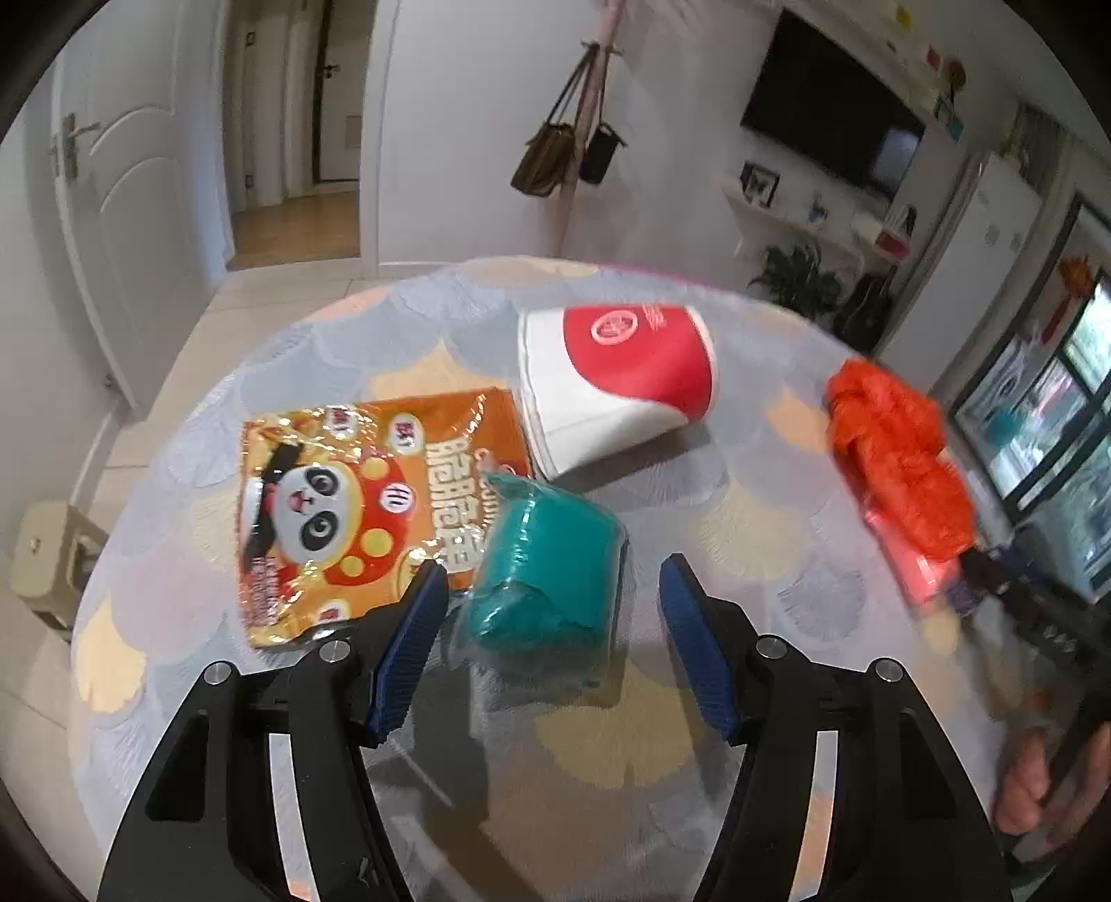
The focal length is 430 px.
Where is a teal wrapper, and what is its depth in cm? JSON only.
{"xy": [538, 618], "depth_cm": 11.2}
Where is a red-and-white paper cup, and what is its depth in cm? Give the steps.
Position in the image: (607, 377)
Edges: (521, 398), (716, 370)
Apparent size = sqrt((716 - 521)^2 + (398 - 370)^2) = 197 px
Real size ≈ 7.7 cm
Distance from the camera = focal length * real size / apparent size = 430 * 7.7 / 197 = 16.8 cm
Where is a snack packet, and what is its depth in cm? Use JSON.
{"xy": [353, 492], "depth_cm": 13.8}
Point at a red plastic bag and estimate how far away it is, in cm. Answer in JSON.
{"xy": [885, 427], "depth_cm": 17.6}
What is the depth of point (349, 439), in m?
0.15
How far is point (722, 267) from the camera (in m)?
1.73
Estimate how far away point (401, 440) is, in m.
0.15
